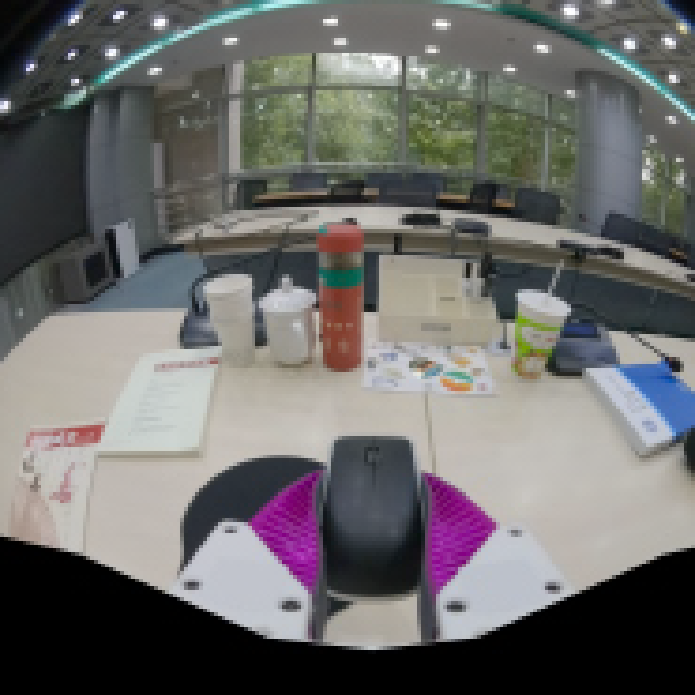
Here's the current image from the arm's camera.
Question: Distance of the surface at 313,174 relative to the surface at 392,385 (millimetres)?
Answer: 4087 mm.

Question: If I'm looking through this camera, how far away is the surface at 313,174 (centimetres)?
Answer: 383.6 cm.

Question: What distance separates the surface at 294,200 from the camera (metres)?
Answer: 3.204 m.

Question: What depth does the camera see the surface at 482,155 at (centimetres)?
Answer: 430.6 cm.

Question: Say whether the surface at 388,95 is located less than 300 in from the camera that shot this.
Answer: Yes.

